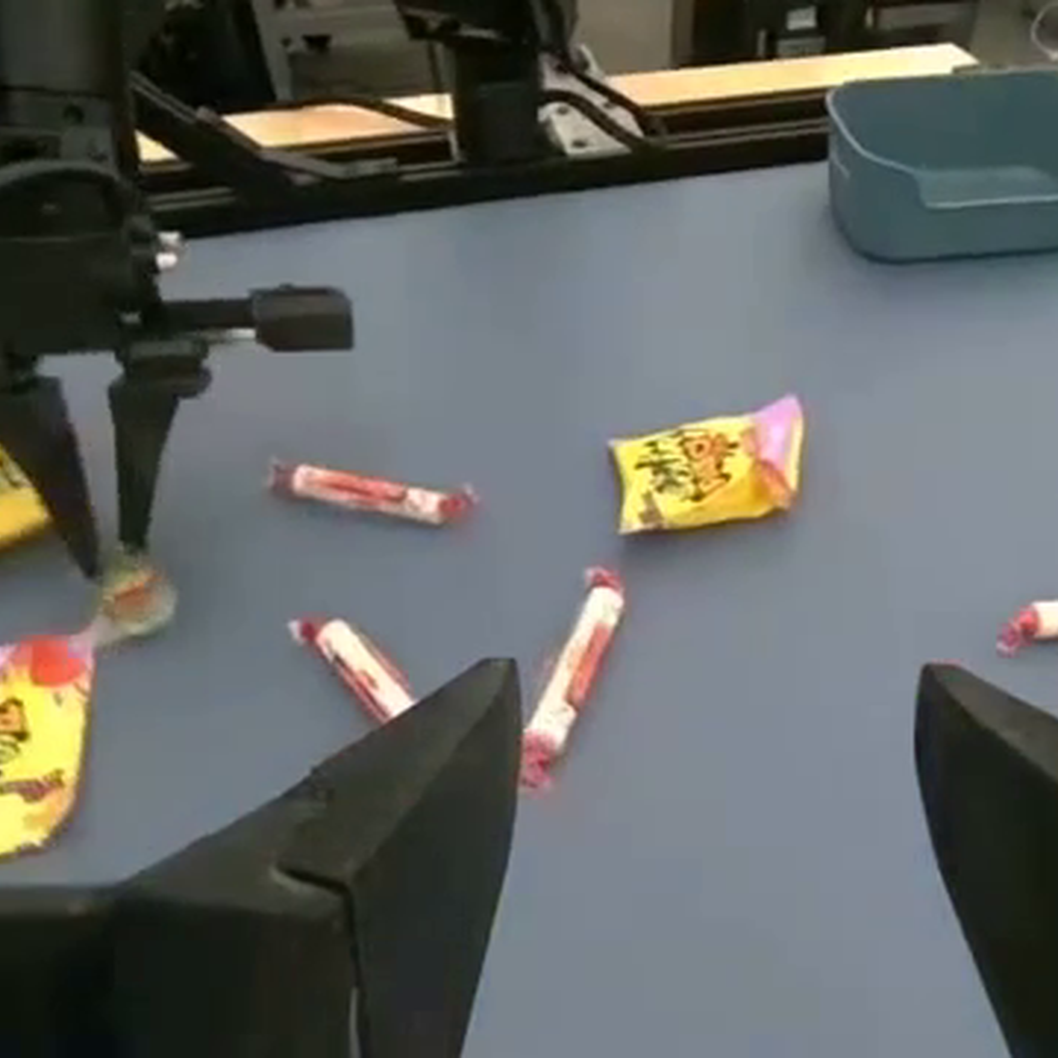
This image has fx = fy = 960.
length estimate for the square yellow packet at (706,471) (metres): 0.069
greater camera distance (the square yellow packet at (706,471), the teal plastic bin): teal plastic bin
